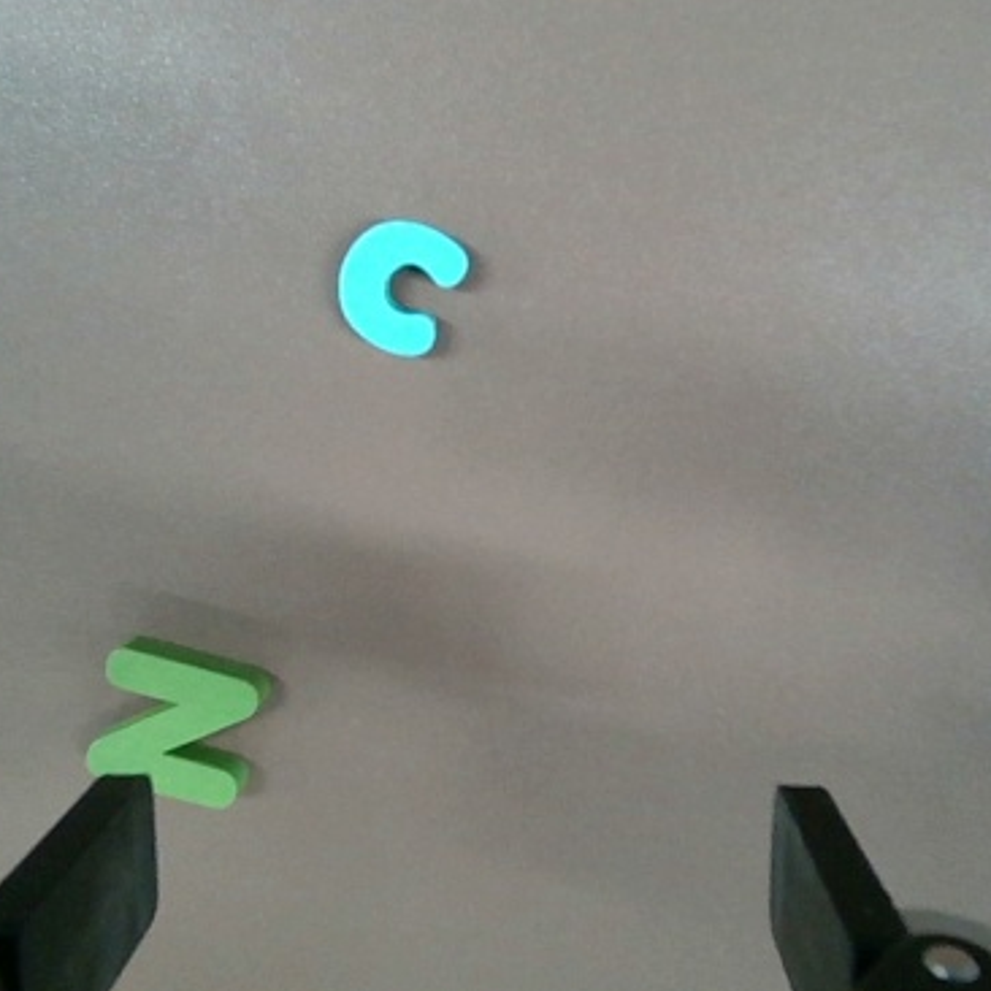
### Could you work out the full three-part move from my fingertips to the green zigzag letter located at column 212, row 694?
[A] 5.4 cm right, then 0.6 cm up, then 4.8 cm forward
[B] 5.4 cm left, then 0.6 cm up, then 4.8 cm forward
[B]

